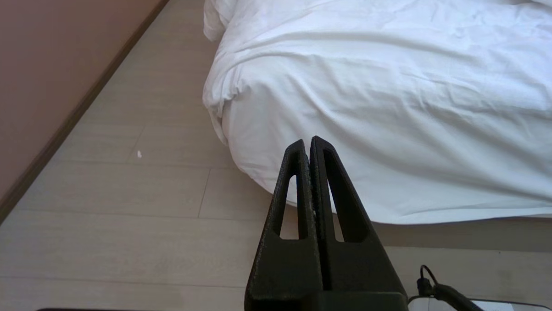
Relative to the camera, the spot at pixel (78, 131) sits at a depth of 1123 millimeters.
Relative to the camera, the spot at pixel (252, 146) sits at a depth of 522 millimeters.
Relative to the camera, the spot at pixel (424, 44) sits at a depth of 438 millimeters.
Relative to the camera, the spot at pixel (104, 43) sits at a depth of 1320 millimeters.
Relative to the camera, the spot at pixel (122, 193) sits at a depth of 939 millimeters.
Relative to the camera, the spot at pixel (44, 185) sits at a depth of 958 millimeters.
